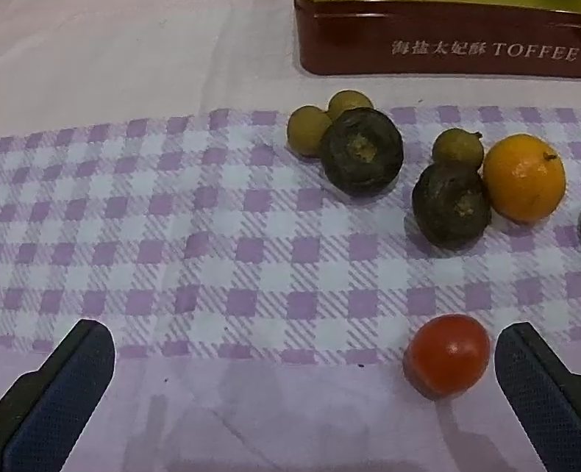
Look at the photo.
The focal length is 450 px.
The spot at pixel column 445, row 33 — depth?
Its depth is about 0.222 m.

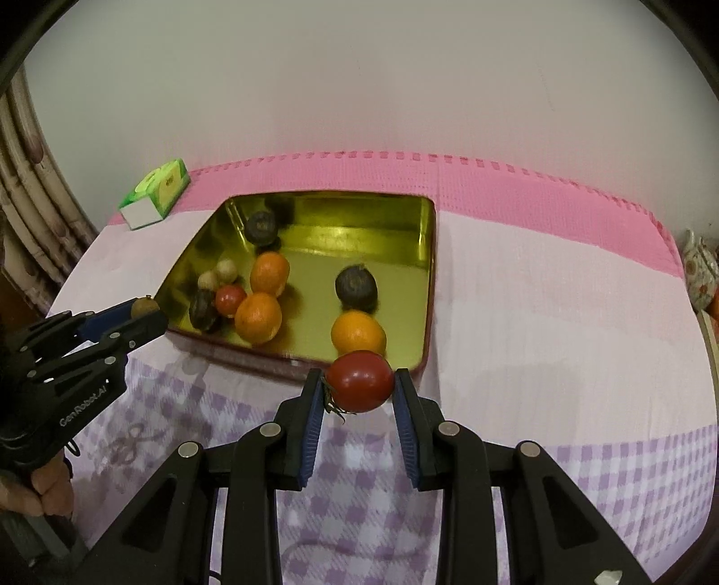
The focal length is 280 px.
The spot at pixel column 307, row 349 — depth?
Its depth is about 0.219 m.

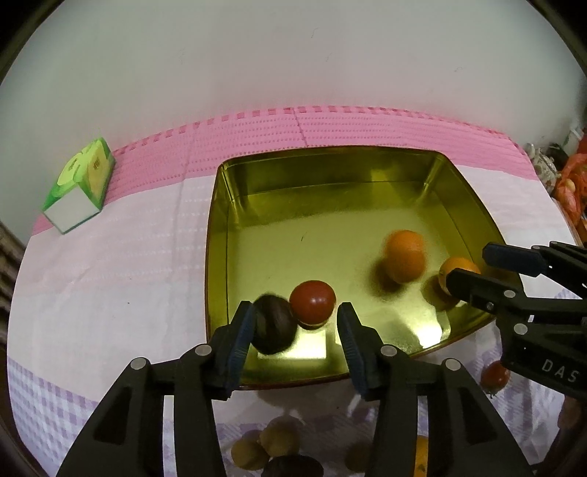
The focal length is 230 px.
The spot at pixel column 260, row 350 — depth?
Its depth is about 0.133 m.

